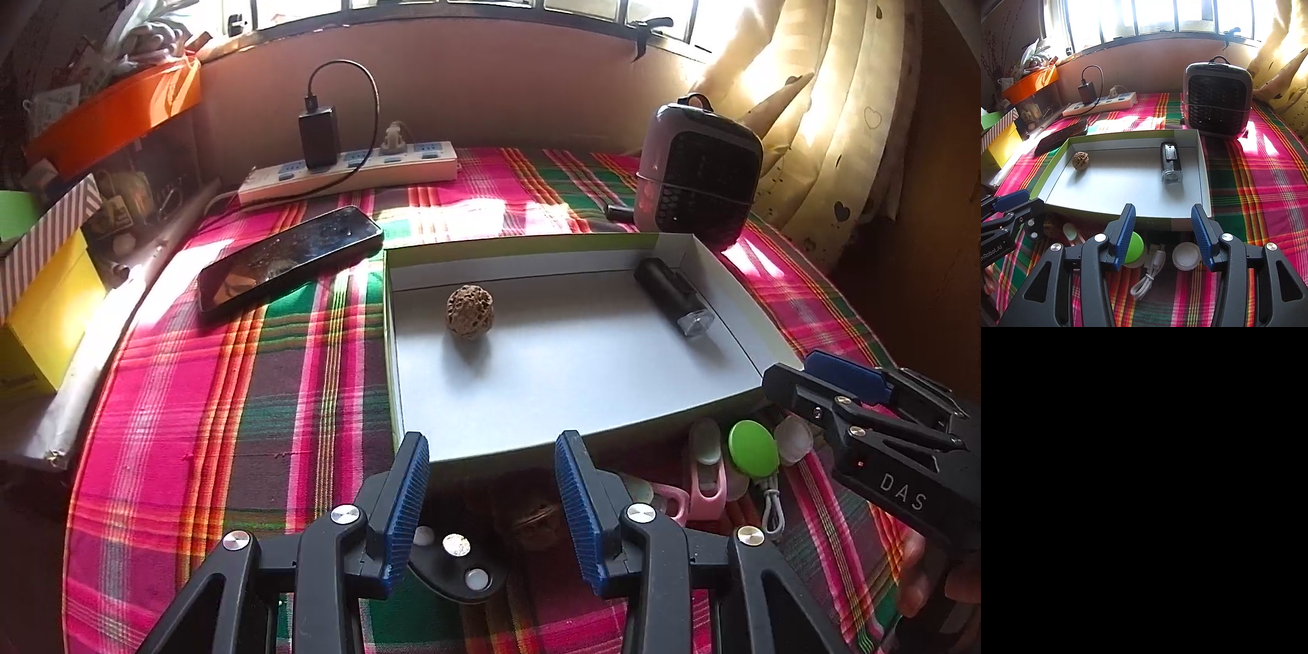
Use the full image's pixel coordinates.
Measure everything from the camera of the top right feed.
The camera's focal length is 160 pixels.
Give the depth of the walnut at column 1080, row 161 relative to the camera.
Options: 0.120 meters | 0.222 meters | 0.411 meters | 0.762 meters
0.222 meters
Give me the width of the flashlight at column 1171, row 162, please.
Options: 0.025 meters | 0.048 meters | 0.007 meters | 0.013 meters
0.025 meters
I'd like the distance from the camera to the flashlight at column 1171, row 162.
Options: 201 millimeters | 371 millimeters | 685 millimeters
201 millimeters
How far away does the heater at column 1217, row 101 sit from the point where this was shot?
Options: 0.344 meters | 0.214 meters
0.214 meters
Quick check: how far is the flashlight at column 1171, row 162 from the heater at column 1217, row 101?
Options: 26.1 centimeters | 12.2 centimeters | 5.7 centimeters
12.2 centimeters
